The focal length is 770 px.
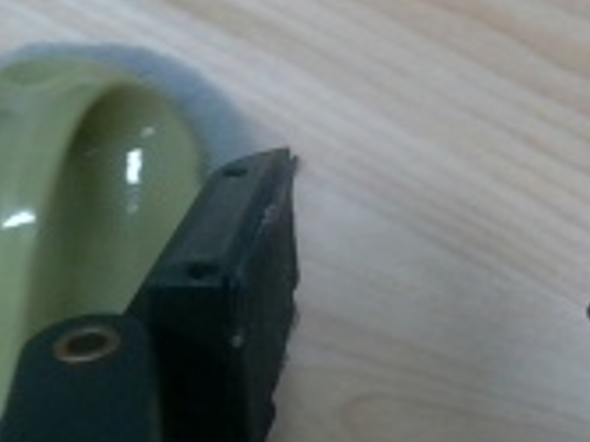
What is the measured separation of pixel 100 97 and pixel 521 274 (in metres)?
0.105

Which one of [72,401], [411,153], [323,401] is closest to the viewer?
[72,401]

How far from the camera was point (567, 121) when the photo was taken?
0.203 metres

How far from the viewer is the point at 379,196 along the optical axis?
0.193 m

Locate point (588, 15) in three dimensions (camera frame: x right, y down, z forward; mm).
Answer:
(87, -61, 217)

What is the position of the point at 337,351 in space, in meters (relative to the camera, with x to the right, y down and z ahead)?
(0.010, 0.030, 0.177)

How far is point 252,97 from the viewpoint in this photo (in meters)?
0.204

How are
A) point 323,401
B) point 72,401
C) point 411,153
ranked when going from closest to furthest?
point 72,401 < point 323,401 < point 411,153

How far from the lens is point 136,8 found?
215mm

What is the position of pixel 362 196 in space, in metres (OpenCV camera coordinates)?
(0.017, -0.006, 0.193)

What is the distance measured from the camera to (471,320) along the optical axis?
0.593 feet

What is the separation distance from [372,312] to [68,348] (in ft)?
0.377

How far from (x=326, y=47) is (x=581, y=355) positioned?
0.105 m

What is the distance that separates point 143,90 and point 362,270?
6.6 centimetres

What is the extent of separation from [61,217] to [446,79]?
11.1 cm

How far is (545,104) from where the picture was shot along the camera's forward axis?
0.672 feet

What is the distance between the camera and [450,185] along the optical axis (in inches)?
7.66

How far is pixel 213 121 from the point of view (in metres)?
0.201

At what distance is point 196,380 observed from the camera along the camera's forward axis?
7.8 centimetres

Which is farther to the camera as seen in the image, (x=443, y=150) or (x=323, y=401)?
(x=443, y=150)

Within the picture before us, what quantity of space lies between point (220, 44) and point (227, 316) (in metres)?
0.148

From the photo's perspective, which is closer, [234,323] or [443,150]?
[234,323]
